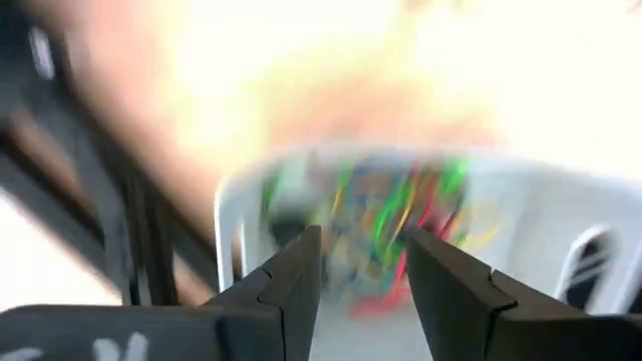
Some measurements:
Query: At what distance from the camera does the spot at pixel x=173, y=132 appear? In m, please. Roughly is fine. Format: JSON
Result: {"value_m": 0.20}
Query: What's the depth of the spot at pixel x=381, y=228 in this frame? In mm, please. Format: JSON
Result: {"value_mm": 228}
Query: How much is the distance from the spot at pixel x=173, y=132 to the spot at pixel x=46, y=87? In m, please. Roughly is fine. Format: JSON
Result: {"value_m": 0.07}
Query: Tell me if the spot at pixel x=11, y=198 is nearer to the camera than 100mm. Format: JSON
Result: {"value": false}
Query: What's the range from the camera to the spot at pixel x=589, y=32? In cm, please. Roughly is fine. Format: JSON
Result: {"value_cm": 19}
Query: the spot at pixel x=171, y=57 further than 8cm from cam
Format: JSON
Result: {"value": true}
